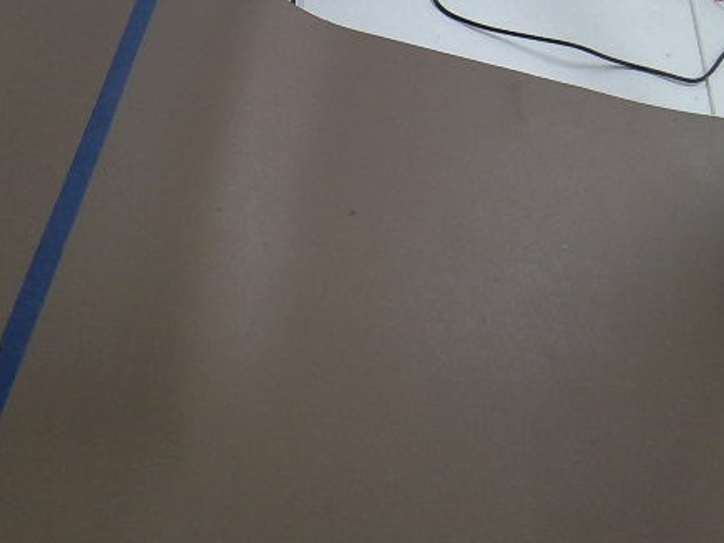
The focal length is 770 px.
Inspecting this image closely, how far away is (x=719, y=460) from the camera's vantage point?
33.4cm

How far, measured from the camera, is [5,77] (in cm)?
33.6

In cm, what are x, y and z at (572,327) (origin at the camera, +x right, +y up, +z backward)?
(9.2, -2.5, -34.8)

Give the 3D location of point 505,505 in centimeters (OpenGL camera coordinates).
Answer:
(5.4, -8.8, -30.0)

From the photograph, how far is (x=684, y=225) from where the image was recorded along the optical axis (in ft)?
1.298

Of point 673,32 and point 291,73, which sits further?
point 673,32

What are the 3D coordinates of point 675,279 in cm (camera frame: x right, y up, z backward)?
(14.8, -0.4, -37.6)

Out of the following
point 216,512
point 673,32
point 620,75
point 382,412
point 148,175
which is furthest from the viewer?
point 673,32

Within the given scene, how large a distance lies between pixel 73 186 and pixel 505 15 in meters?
0.401

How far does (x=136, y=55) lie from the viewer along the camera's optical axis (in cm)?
36.0

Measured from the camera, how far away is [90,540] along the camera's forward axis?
256 mm

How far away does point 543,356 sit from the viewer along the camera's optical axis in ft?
1.105

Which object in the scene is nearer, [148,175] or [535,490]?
[535,490]

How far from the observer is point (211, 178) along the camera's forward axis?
1.108 ft

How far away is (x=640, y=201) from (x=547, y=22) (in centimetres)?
26.7

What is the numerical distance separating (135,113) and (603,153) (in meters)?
0.237

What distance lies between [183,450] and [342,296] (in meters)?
0.091

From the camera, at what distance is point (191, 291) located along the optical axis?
309mm

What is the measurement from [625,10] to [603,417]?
0.434m

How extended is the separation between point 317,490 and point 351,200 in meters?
0.131

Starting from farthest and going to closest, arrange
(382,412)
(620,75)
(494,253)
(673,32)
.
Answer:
(673,32) > (620,75) > (494,253) > (382,412)

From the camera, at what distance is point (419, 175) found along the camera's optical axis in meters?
0.368

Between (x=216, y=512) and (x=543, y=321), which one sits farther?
(x=543, y=321)
